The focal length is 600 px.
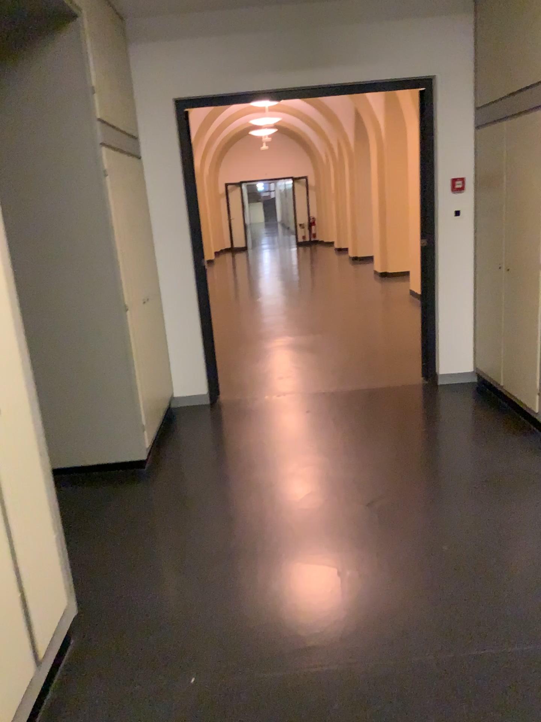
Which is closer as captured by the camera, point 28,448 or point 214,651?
point 28,448

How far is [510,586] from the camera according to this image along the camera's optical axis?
7.45ft

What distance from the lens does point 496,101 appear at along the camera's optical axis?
369 cm

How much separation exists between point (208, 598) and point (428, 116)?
3513mm

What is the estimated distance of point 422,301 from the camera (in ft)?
15.2

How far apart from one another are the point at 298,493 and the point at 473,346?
194 cm

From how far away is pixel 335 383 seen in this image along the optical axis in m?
4.84

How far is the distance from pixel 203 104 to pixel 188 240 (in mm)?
937

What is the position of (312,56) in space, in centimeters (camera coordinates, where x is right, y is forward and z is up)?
(30, 411, 203)

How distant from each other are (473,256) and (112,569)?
3.09 metres

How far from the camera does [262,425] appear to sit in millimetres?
4098

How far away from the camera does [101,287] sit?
128 inches

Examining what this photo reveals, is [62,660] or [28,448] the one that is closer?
[28,448]

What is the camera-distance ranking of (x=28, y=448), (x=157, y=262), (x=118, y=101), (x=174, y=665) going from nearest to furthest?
(x=28, y=448) < (x=174, y=665) < (x=118, y=101) < (x=157, y=262)

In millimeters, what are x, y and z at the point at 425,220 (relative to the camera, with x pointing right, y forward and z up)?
(1158, 4453, 986)

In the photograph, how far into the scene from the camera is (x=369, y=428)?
3916mm

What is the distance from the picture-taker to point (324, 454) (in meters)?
3.58

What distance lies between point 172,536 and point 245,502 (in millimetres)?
437

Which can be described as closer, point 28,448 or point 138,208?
point 28,448

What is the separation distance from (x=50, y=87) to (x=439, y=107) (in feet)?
8.55

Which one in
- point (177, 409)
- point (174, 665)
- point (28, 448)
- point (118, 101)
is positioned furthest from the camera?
point (177, 409)

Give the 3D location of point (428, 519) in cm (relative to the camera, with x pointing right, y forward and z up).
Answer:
(73, 278, -77)

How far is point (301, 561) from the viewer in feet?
8.33
